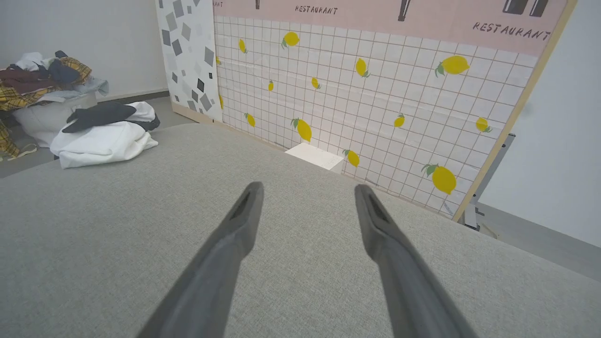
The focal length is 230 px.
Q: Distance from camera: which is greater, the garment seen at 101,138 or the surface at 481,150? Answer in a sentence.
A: The surface at 481,150 is further.
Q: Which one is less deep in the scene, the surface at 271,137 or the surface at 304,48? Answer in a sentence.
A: The surface at 304,48 is nearer.
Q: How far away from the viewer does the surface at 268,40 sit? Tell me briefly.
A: Somewhere near 1.01 m.
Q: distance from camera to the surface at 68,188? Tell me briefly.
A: 0.34 m from the camera.
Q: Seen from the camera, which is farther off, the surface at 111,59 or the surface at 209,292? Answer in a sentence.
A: It would be the surface at 111,59.
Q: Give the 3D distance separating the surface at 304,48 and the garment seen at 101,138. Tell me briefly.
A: About 0.77 m, straight-line.
